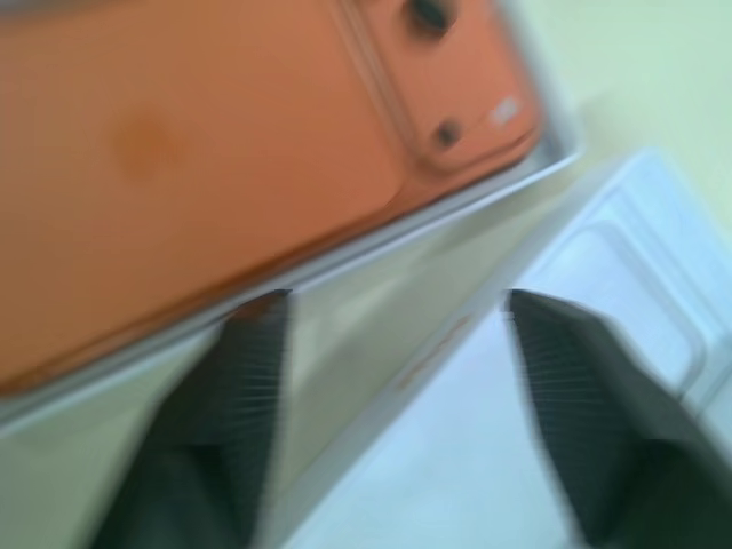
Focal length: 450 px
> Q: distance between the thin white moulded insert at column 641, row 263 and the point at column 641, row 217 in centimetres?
As the crow flies, the thin white moulded insert at column 641, row 263 to the point at column 641, row 217 is 1.8cm.
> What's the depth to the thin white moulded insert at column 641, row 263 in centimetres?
Judging by eye, the thin white moulded insert at column 641, row 263 is 17.9cm from the camera.
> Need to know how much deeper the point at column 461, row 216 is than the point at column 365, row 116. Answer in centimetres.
Relative to the camera, the point at column 461, row 216 is deeper than the point at column 365, row 116 by 2.7cm.
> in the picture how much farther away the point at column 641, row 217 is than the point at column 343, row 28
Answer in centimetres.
Subtracting the depth of the point at column 343, row 28 from that of the point at column 641, row 217 gives 4.4cm.
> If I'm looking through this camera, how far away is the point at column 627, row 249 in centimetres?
The point at column 627, row 249 is at a depth of 17.8cm.
